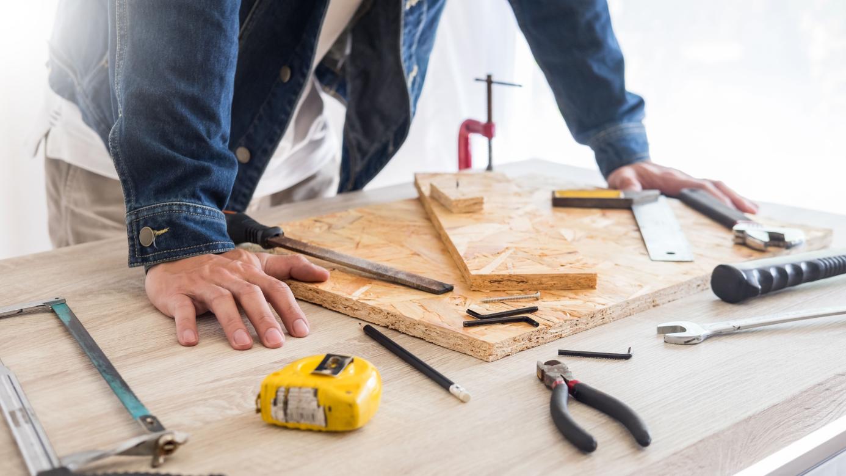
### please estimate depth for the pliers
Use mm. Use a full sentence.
Seen from the camera, the pliers lie at a depth of 683 millimetres.

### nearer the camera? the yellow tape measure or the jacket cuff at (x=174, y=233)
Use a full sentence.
Between the yellow tape measure and the jacket cuff at (x=174, y=233), the lens is nearest to the yellow tape measure.

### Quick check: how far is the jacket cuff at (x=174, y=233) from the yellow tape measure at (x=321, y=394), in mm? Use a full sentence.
The Euclidean distance from the jacket cuff at (x=174, y=233) to the yellow tape measure at (x=321, y=394) measures 264 millimetres.

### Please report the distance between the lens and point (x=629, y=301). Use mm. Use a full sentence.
From where the picture was taken, point (x=629, y=301) is about 827 millimetres away.

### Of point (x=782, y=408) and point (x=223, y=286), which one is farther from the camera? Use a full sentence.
Comparing point (x=223, y=286) with point (x=782, y=408), the object at greater depth is point (x=223, y=286).

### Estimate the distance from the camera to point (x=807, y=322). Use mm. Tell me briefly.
From the lens, point (x=807, y=322) is about 809 millimetres away.

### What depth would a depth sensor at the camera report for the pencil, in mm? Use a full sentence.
The pencil has a depth from the camera of 734 millimetres.

